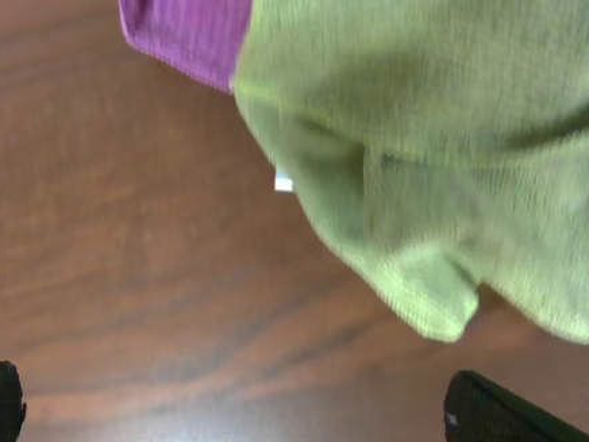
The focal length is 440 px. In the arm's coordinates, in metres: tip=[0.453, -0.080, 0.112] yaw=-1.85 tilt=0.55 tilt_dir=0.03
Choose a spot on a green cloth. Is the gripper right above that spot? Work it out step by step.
Green cloth: pixel (457, 116)
Spot straight below the gripper: (277, 337)
Gap right in the picture ~ 0.068 m
Gap up in the picture ~ 0.084 m
Picture right, in the arm's axes = (cos(yaw), sin(yaw)) = (cos(-1.85), sin(-1.85)) = (-0.276, -0.961)
Picture up, in the arm's axes = (-sin(yaw), cos(yaw)) = (0.961, -0.276)
Move = gap right * picture right + gap up * picture up = 0.068 * (-0.276, -0.961) + 0.084 * (0.961, -0.276) = (0.062, -0.089) m
Target = tip + move = (0.453, -0.080) + (0.062, -0.089) = (0.515, -0.169) m
Distance to move = sqrt(0.062**2 + (-0.089)**2) = 0.108 m
Lined up (within 0.02 m)? 0.108 >= 0.02, so no
